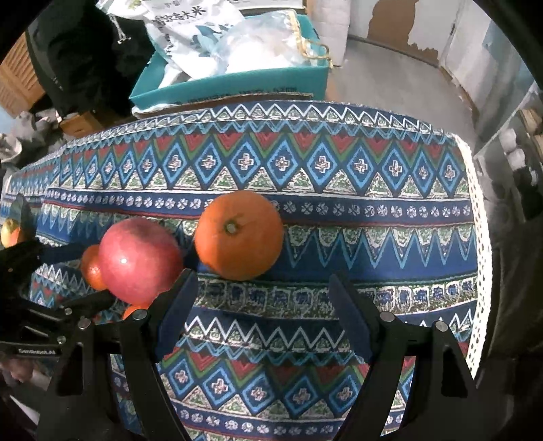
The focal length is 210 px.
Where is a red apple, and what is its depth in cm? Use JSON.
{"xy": [140, 257], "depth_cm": 11.6}
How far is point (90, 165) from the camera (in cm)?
21.0
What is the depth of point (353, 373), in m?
0.127
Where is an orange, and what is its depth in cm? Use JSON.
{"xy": [238, 236], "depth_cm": 12.5}
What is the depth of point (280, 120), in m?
0.184
